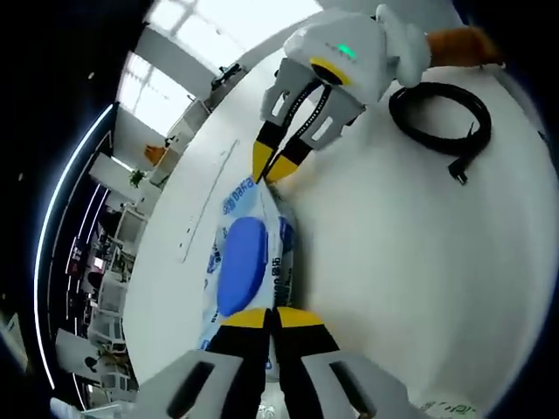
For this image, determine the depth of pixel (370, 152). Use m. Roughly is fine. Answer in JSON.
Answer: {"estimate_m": 0.16}
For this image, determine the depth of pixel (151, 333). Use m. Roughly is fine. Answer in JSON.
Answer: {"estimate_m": 0.30}
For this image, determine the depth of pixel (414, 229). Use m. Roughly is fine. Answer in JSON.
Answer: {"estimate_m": 0.11}
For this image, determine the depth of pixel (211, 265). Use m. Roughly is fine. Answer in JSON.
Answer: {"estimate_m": 0.22}
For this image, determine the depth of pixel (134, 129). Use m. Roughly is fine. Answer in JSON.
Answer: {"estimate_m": 3.42}
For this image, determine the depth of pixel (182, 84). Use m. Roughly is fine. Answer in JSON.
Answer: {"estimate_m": 2.19}
